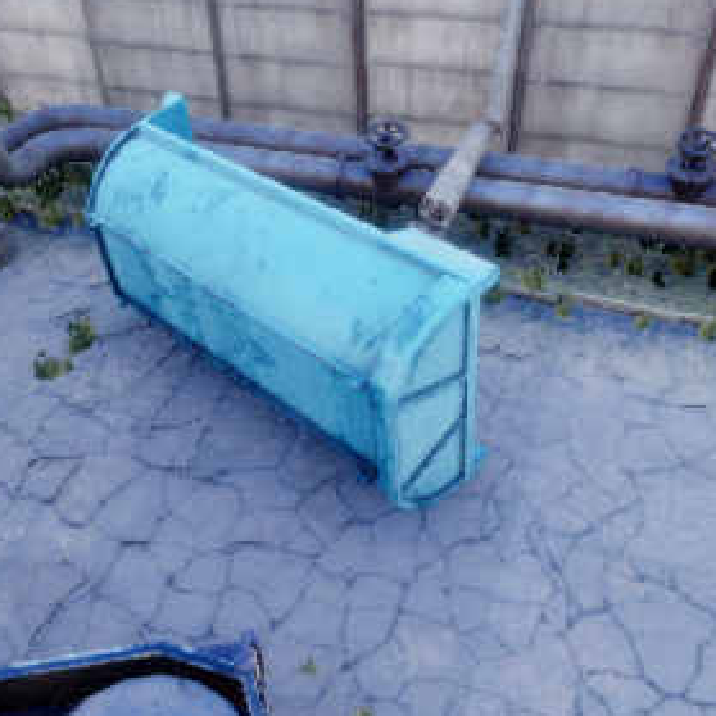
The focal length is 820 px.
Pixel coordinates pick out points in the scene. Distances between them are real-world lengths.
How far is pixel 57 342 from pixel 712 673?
30.2ft

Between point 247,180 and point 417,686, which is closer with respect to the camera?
point 417,686

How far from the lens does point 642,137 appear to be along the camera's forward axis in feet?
47.4

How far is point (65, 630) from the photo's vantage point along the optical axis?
811 centimetres

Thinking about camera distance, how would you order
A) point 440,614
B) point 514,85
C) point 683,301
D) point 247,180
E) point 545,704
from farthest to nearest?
point 514,85 → point 683,301 → point 247,180 → point 440,614 → point 545,704

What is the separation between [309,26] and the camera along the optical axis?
1502 cm

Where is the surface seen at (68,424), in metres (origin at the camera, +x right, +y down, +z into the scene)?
(-3.77, 0.88, 10.43)

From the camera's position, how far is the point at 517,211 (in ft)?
41.5

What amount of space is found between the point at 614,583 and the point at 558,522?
92cm

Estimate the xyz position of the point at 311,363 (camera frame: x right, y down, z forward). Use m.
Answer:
(-0.51, 0.07, 8.67)

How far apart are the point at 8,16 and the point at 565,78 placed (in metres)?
11.5

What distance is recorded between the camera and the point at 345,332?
26.9ft

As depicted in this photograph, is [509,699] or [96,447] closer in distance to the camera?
[509,699]

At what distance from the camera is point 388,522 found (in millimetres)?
9206

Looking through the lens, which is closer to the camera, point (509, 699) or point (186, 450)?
point (509, 699)

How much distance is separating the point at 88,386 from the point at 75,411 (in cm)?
52

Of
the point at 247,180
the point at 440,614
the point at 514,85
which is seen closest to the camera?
the point at 440,614

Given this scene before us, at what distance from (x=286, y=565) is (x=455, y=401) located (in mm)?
2522

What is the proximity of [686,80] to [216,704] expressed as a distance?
41.7 ft

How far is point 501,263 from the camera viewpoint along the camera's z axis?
13.4m

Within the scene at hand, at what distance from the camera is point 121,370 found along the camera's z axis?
11336 millimetres

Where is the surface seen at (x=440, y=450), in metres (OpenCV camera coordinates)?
(0.86, 1.00, 8.83)

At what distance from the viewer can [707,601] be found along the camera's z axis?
8.40m
